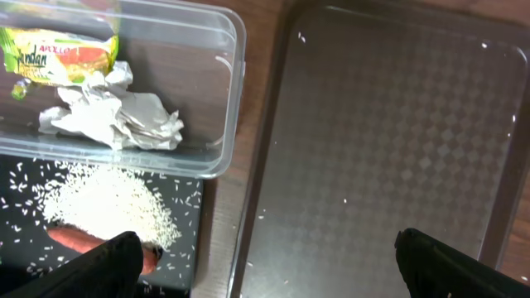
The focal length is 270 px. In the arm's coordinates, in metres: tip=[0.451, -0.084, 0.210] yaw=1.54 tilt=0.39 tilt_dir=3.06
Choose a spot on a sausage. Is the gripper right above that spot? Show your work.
Sausage: at (79, 241)
Where the gripper would land: (262, 166)
Gap right in the image ≈ -0.211 m
Gap up in the image ≈ -0.091 m
Image right, in the arm's axes = (cos(yaw), sin(yaw)) = (cos(1.54), sin(1.54)) = (0.031, 1.000)
Image up, in the arm's axes = (-sin(yaw), cos(yaw)) = (-1.000, 0.031)
Move = gap right · image right + gap up · image up = -0.211 · (0.031, 1.000) + (-0.091) · (-1.000, 0.031) = (0.084, -0.214) m
Goal = tip + move = (0.451, -0.084) + (0.084, -0.214) = (0.535, -0.298) m
Length of the move = √(0.084² + (-0.214)²) = 0.230 m
Lined up (within 0.02 m)? 0.230 ≥ 0.02, so no
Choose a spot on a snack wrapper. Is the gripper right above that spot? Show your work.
Snack wrapper: at (55, 58)
Where the gripper would land: (262, 166)
Gap right in the image ≈ -0.218 m
Gap up in the image ≈ 0.113 m
Image right, in the arm's axes = (cos(yaw), sin(yaw)) = (cos(1.54), sin(1.54)) = (0.031, 1.000)
Image up, in the arm's axes = (-sin(yaw), cos(yaw)) = (-1.000, 0.031)
Move = gap right · image right + gap up · image up = -0.218 · (0.031, 1.000) + 0.113 · (-1.000, 0.031) = (-0.120, -0.214) m
Goal = tip + move = (0.451, -0.084) + (-0.120, -0.214) = (0.331, -0.298) m
Length of the move = √((-0.120)² + (-0.214)²) = 0.245 m
Lined up (within 0.02 m)? 0.245 ≥ 0.02, so no
